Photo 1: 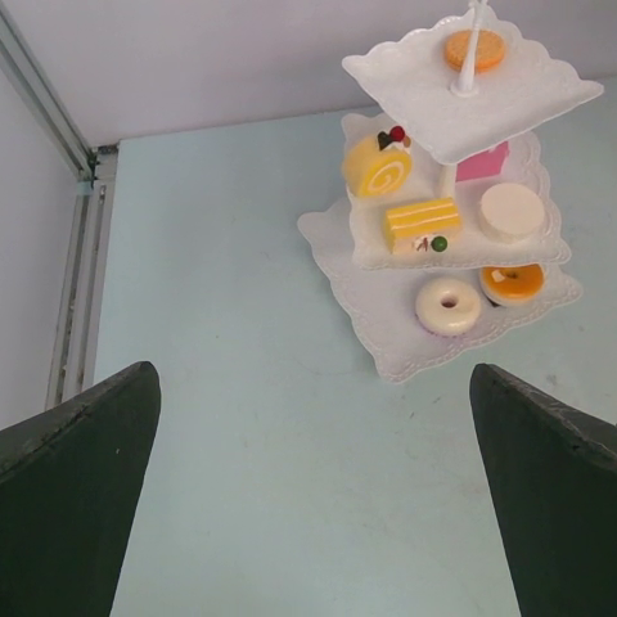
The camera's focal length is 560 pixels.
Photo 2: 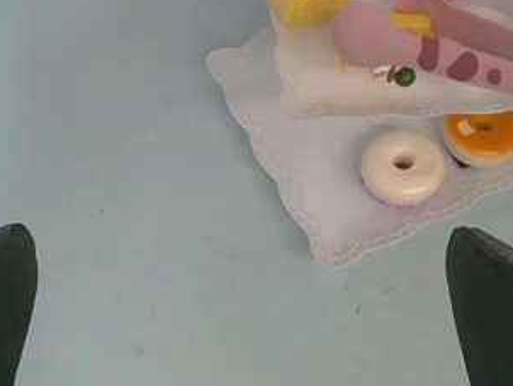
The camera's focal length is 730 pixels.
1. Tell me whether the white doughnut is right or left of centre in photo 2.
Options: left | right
right
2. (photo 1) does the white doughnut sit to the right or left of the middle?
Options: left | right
right
